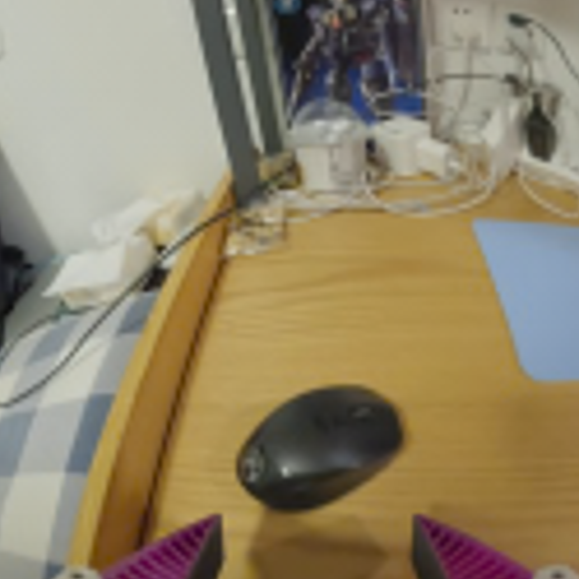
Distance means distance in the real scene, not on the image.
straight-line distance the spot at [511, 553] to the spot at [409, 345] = 16.7 cm
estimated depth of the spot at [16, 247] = 77.3 cm
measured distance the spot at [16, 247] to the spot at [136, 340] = 63.9 cm
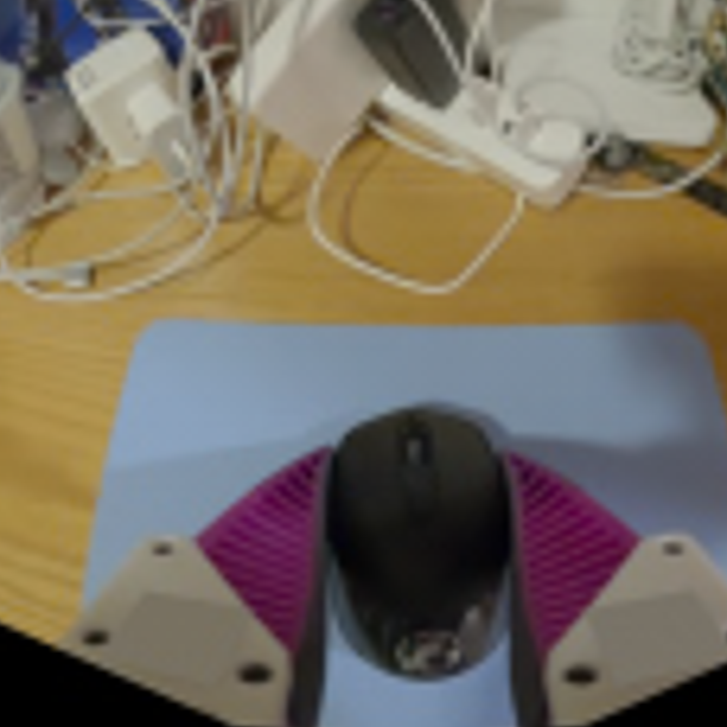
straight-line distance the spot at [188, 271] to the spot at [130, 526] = 13.2 cm
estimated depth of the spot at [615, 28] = 32.9 cm
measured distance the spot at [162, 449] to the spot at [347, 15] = 22.2 cm
